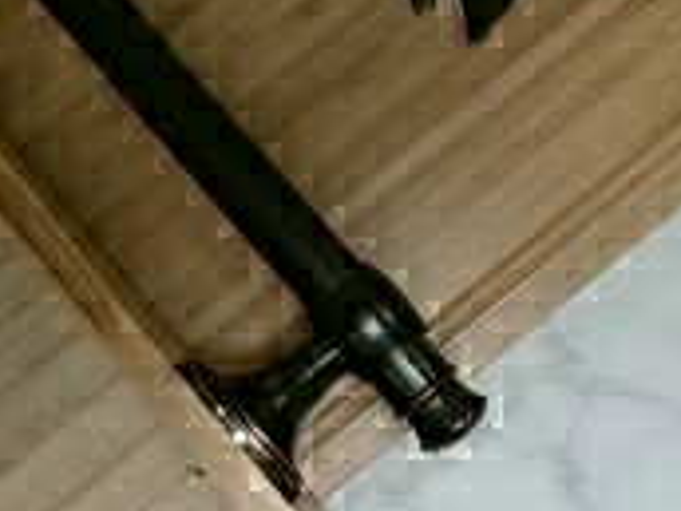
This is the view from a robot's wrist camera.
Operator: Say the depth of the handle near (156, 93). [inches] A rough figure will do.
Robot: Around 15 in.
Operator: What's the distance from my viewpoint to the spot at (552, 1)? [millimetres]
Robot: Somewhere near 452 mm.
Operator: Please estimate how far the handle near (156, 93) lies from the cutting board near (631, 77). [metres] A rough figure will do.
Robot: Just about 0.18 m.
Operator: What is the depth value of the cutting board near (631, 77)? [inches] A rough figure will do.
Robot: Estimated at 18 in.
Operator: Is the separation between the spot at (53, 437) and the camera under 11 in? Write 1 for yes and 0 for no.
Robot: 0
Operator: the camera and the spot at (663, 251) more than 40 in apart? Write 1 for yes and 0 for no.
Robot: 0
